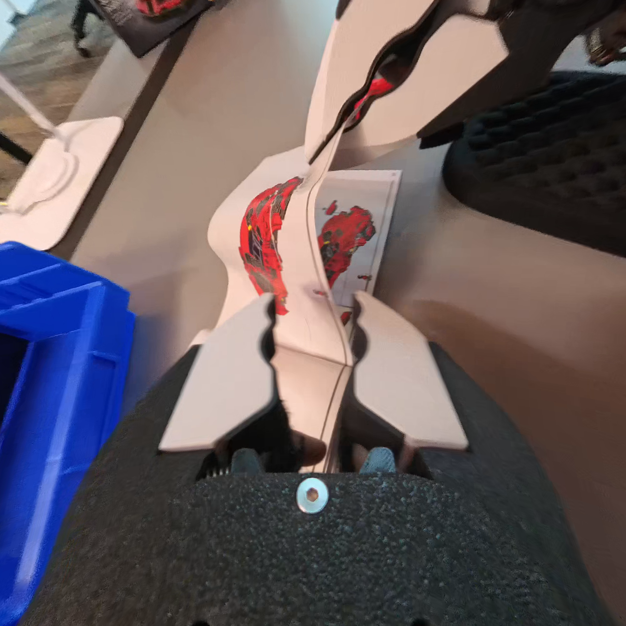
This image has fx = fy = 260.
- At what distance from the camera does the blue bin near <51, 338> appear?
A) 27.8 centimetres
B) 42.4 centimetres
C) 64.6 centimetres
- A
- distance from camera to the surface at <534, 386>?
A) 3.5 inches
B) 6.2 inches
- B
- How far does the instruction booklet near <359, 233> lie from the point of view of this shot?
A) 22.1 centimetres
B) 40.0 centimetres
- A
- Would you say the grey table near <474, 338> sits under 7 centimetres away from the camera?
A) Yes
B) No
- B
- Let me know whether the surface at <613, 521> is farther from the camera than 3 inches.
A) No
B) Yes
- B
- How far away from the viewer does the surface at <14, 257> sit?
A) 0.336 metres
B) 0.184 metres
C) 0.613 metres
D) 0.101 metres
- B
